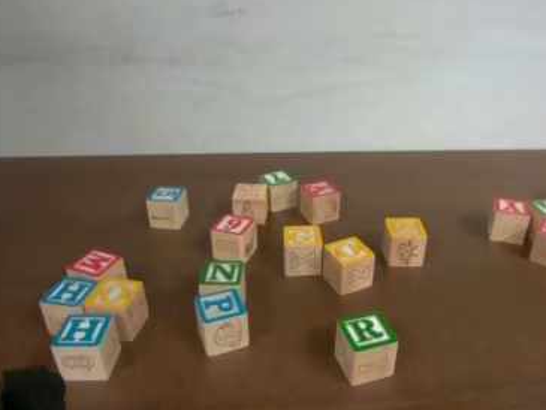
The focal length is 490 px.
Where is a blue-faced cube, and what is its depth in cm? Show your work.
Position in the image: (86, 344)
Edge pixels: (51, 347), (120, 347)
Apparent size = 120 - 51 = 69 px
Actual size: about 4.1 cm
Depth = focal length * actual size / apparent size = 490 * 4.1 / 69 = 29.1 cm
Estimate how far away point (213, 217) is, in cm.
48.6
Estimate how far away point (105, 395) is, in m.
0.297
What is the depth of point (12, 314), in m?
0.359
